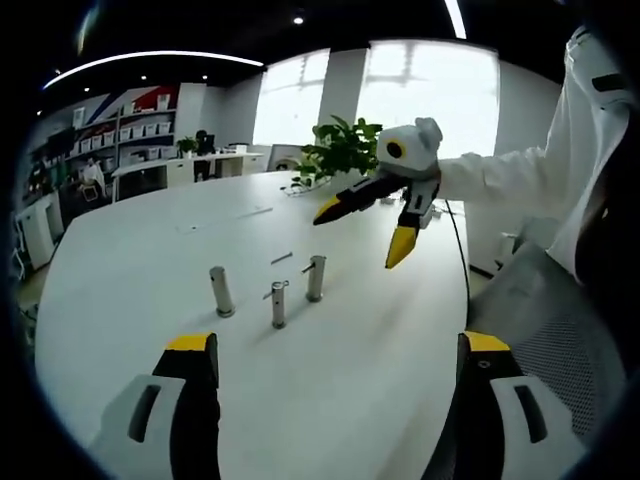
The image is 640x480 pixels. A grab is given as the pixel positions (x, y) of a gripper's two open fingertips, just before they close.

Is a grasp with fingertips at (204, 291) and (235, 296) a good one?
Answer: Yes

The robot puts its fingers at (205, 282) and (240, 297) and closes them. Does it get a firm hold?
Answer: Yes

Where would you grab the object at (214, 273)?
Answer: [[205, 294], [237, 288]]

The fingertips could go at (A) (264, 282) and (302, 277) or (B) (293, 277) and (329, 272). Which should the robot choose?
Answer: B

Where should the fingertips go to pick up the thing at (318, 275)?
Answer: [[301, 266], [323, 292]]

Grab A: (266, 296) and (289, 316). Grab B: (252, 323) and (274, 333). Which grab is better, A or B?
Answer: A

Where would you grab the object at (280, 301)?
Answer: [[256, 312], [301, 297]]

